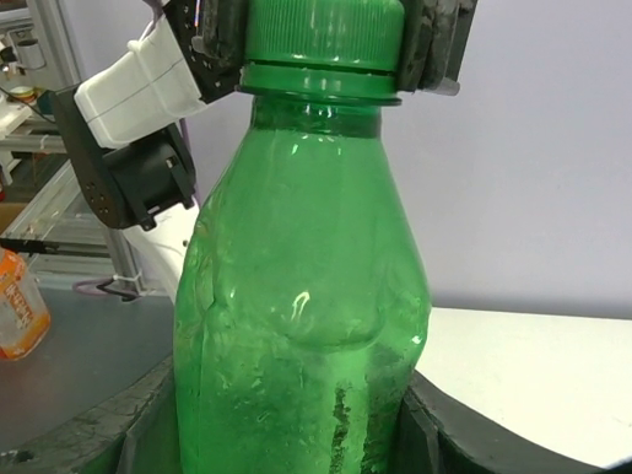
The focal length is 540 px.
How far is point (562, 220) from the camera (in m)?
0.724
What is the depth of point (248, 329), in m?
0.097
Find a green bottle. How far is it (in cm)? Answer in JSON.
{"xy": [304, 295], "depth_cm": 9.4}
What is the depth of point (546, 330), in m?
0.798
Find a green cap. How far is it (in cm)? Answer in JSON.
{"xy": [323, 46], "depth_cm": 8.8}
